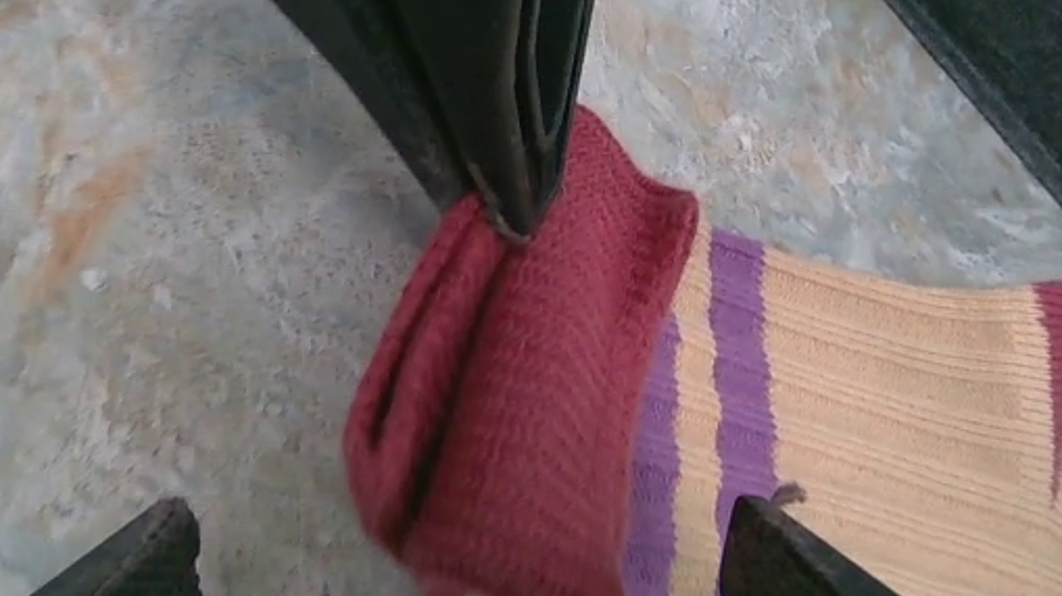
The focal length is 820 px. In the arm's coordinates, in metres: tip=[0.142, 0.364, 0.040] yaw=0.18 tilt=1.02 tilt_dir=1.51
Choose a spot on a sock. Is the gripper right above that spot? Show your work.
Sock: pixel (489, 438)
Going straight down, the gripper lands at: (461, 545)
Offset right in the picture ≈ 0.002 m
Offset up in the picture ≈ 0.012 m
Picture right, in the arm's axes = (cos(yaw), sin(yaw)) = (cos(0.18), sin(0.18)) = (0.984, 0.179)
Picture up, in the arm's axes = (-sin(yaw), cos(yaw)) = (-0.179, 0.984)
Move = offset right × picture right + offset up × picture up = 0.002 × (0.984, 0.179) + 0.012 × (-0.179, 0.984) = (0.000, 0.012) m
Target = tip + move = (0.142, 0.364) + (0.000, 0.012) = (0.142, 0.376) m
Distance to move = √(0.000² + 0.012²) = 0.012 m
Lined up (within 0.02 m)? 0.012 < 0.02, so yes
